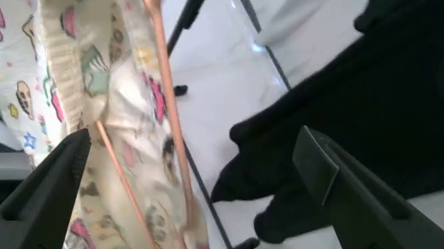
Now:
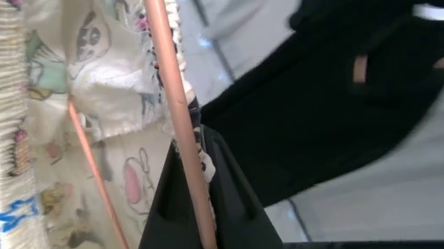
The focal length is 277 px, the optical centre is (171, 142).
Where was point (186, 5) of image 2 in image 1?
[238, 11]
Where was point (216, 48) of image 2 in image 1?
[269, 53]
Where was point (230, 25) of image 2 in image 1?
[284, 29]
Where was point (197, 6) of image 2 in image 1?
[249, 12]
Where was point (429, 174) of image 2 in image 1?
out of view
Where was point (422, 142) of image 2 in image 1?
out of view
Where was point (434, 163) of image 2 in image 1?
out of view
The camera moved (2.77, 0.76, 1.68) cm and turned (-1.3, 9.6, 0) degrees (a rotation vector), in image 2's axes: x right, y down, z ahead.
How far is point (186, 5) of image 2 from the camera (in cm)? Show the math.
In image 1: (238, 11)
Lens distortion: small
Corrected for the turn = (238, 11) rotated by (1.3, -9.6, 0) degrees = (191, 7)
Parallax in x = 191 - 186 = 5 px, too small to triangulate
Depth ≈ 161.9 cm
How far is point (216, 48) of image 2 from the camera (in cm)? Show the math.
In image 1: (269, 53)
Lens distortion: small
Corrected for the turn = (269, 53) rotated by (1.3, -9.6, 0) degrees = (220, 50)
Parallax in x = 220 - 216 = 4 px, too small to triangulate
Depth ≈ 159.3 cm
